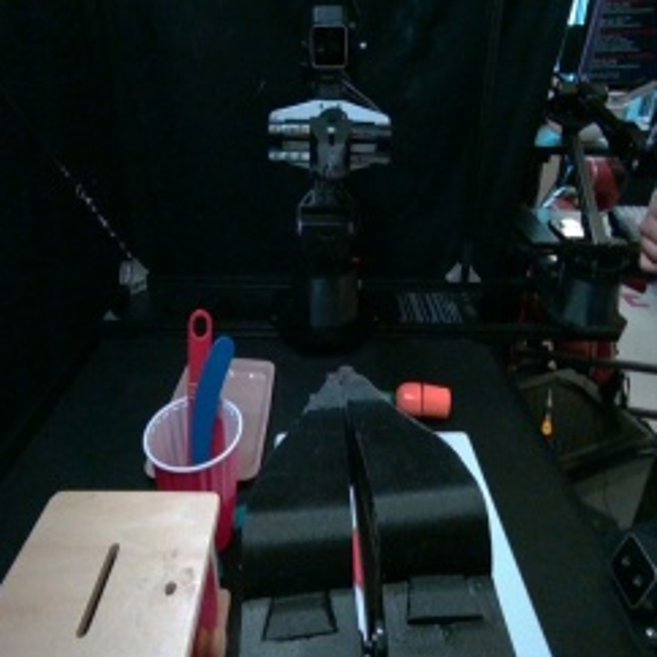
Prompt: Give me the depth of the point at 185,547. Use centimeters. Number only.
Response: 31.9

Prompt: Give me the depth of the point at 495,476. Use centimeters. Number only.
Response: 51.1

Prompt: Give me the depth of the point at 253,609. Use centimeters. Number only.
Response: 7.1

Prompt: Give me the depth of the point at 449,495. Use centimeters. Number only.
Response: 7.6

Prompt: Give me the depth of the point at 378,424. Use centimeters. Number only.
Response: 10.3

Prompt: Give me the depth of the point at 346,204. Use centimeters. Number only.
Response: 64.8

